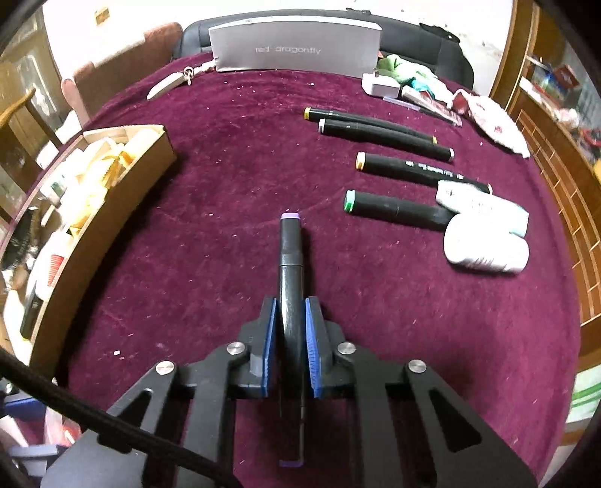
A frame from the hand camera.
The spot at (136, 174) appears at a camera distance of 15.4 centimetres.
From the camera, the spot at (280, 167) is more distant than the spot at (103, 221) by 5.1 centimetres.
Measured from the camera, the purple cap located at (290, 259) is 12.8 centimetres away.
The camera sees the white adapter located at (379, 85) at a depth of 24.1 centimetres.
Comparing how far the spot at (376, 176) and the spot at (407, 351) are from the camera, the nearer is the spot at (407, 351).
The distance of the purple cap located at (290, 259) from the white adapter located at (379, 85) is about 28.1 centimetres.
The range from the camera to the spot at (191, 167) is 19.2 centimetres.
